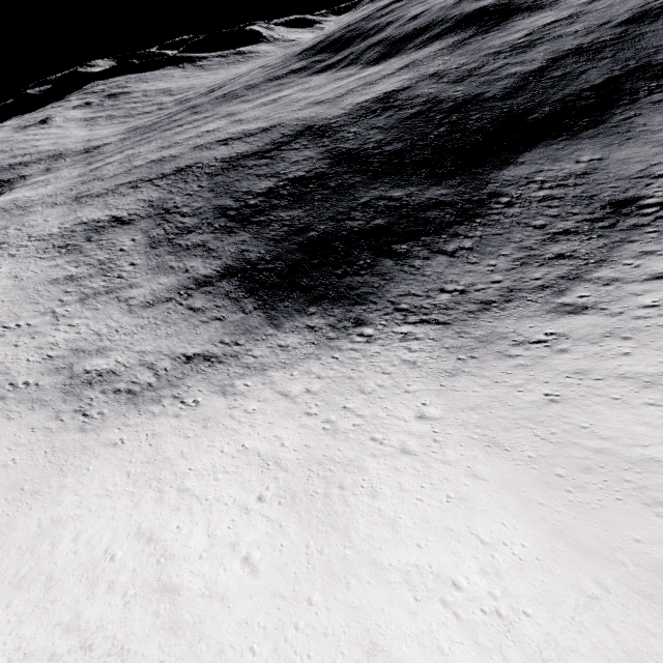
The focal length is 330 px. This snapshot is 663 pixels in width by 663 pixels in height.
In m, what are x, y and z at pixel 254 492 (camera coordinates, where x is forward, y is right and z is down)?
(18.92, -4.41, 9.19)

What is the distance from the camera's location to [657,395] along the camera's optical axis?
17266 mm

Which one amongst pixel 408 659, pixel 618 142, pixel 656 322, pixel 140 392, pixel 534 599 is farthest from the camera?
pixel 618 142

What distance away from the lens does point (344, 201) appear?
48781 mm

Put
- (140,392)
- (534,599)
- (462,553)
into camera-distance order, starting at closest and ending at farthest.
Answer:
1. (534,599)
2. (462,553)
3. (140,392)

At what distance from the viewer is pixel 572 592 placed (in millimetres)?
11031

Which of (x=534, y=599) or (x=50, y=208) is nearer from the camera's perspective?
(x=534, y=599)

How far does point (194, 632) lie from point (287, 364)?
20837 millimetres

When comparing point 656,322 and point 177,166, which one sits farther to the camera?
point 177,166

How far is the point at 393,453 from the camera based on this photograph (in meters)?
19.3

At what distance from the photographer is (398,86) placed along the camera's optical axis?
2872 inches

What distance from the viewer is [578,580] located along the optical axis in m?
11.3

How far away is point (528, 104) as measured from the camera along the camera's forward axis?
47781mm

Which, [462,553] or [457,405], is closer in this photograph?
[462,553]

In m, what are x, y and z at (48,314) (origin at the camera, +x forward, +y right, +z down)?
(39.31, -33.60, -2.03)

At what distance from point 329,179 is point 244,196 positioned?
49.5ft

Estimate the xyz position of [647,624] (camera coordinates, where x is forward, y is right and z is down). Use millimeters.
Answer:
(9875, 9428, 8718)

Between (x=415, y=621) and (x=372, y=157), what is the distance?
57604 mm

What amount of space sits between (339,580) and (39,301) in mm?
48361

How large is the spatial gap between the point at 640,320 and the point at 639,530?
590 inches

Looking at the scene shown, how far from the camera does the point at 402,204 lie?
146 feet

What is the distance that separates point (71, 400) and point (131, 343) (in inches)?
307

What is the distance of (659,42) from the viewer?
44688 mm
